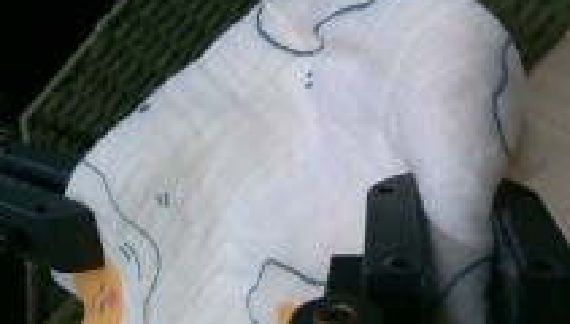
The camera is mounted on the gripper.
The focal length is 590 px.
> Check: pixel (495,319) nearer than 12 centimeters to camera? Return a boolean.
true
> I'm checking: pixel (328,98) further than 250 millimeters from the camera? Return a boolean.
false
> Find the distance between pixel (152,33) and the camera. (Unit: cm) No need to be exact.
50 centimeters
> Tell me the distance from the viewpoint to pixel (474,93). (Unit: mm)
88 millimeters
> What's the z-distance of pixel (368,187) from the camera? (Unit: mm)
100 millimeters
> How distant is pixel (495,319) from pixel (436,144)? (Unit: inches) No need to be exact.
1 inch
